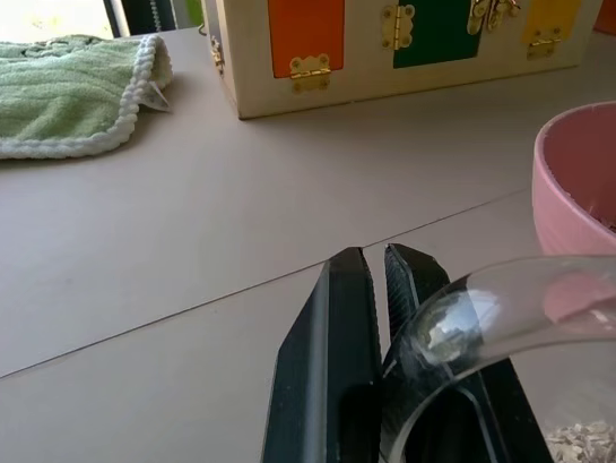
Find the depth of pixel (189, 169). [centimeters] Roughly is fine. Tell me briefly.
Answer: The camera sees pixel (189, 169) at a depth of 26 cm.
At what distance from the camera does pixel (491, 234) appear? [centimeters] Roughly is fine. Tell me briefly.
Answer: Pixel (491, 234) has a depth from the camera of 21 cm.
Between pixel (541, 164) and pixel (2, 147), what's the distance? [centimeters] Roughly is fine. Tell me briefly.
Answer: Measured in 3D, the distance from pixel (541, 164) to pixel (2, 147) is 29 cm.
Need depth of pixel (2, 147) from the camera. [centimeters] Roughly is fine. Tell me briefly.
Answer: The estimated depth of pixel (2, 147) from the camera is 27 cm.
